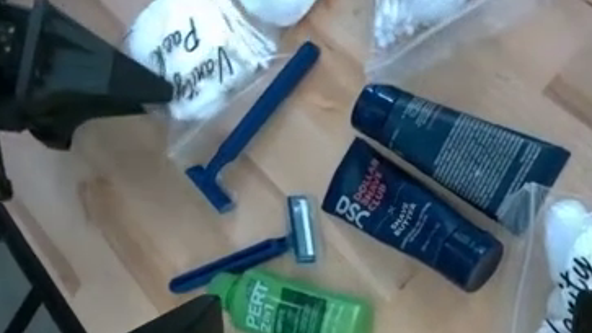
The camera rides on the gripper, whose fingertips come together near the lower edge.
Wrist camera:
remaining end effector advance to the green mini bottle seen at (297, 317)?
15.0 cm
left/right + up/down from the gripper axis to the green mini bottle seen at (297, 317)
Left: 4.4 cm, down: 8.4 cm
